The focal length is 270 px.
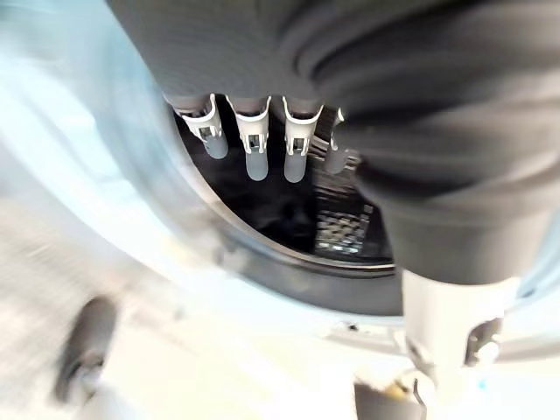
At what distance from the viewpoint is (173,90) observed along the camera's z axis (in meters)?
0.098

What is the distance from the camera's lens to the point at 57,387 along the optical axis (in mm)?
399

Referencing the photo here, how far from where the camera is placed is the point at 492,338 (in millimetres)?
92

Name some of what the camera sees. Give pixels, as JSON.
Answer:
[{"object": "dark drum", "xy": [298, 218]}]

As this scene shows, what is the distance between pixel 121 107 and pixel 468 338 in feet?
0.682

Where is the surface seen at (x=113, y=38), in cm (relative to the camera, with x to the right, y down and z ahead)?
(-8.8, -9.5, 13.8)

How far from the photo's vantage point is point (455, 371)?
104mm

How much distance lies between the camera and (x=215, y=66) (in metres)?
0.081

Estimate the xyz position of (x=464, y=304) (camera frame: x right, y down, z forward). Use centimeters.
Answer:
(5.4, 2.4, 8.3)

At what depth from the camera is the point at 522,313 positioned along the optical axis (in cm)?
20.6

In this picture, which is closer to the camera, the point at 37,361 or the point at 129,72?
the point at 129,72

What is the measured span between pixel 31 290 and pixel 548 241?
0.567m

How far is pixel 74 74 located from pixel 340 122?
0.504ft

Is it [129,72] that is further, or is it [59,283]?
[59,283]

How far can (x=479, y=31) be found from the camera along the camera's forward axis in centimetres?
4.6

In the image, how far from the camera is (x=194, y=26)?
6.9 cm

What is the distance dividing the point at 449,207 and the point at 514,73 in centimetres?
2.8

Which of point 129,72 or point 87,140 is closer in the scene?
point 129,72
